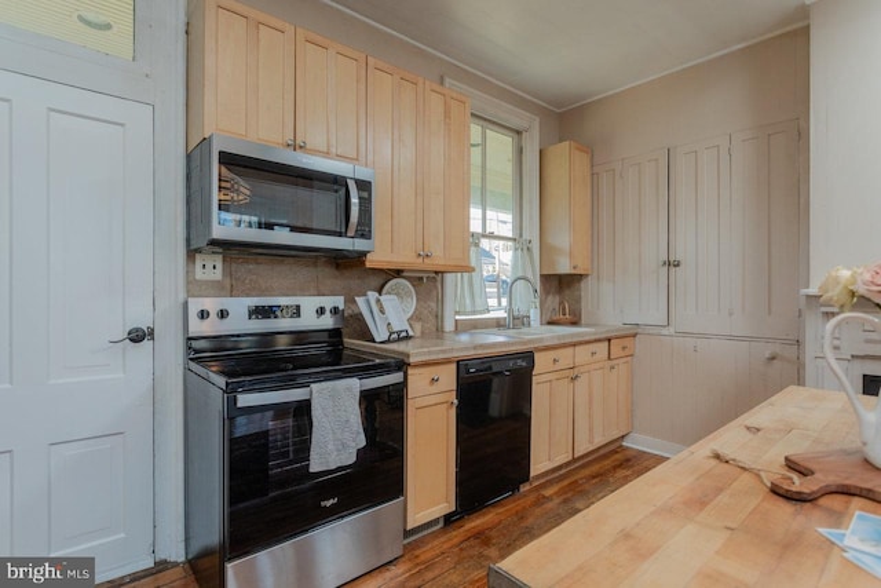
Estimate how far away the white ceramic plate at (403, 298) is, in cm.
277.0
